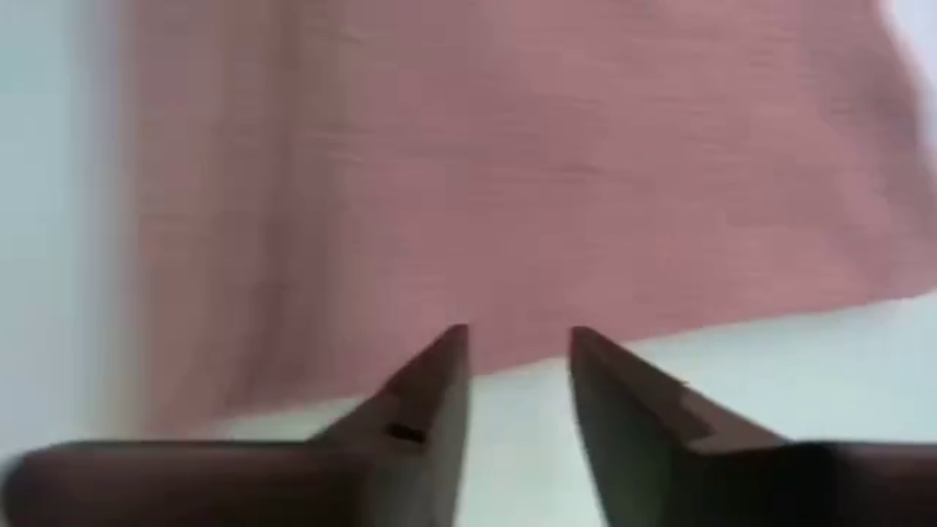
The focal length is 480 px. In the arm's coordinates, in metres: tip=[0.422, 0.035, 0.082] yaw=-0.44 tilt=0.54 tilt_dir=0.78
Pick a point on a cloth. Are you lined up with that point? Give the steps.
Cloth: pixel (492, 192)
Spot straight below the gripper: (461, 341)
Offset right in the picture ≈ 0.013 m
Offset up in the picture ≈ 0.059 m
Picture right, in the arm's axes = (cos(yaw), sin(yaw)) = (cos(-0.44), sin(-0.44)) = (0.905, -0.426)
Picture up, in the arm's axes = (-sin(yaw), cos(yaw)) = (0.426, 0.905)
Move = offset right * picture right + offset up * picture up = 0.013 * (0.905, -0.426) + 0.059 * (0.426, 0.905) = (0.037, 0.048) m
New position = tip + move = (0.422, 0.035) + (0.037, 0.048) = (0.459, 0.083) m
Distance to move = sqrt(0.037^2 + 0.048^2) = 0.061 m
Lined up (within 0.02 m)? 0.061 >= 0.02, so no
